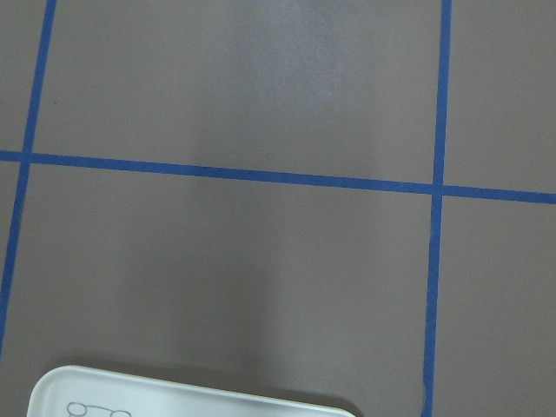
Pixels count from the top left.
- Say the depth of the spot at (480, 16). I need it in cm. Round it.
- About 37 centimeters
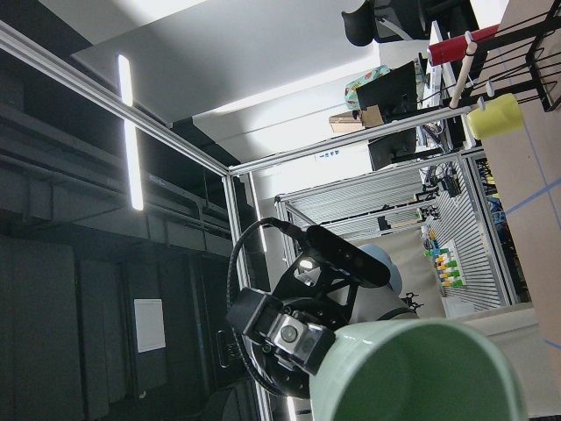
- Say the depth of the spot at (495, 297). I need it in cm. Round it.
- About 190 centimeters
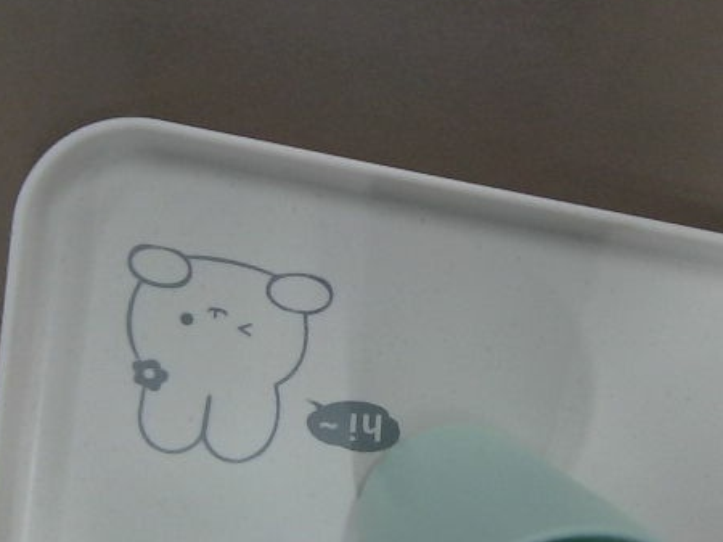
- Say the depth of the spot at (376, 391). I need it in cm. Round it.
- About 23 centimeters
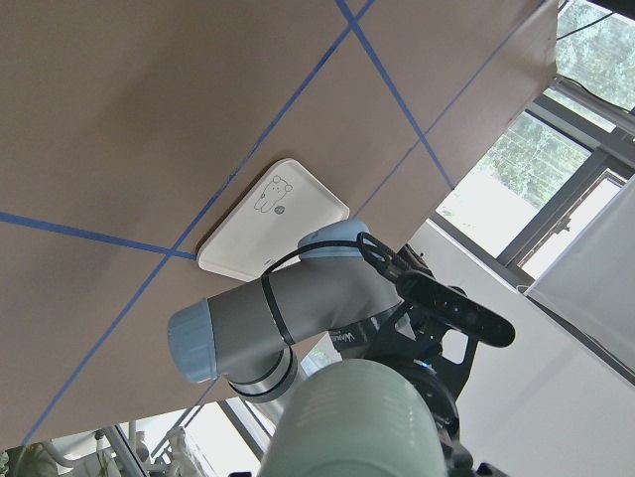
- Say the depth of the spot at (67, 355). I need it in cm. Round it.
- About 66 centimeters
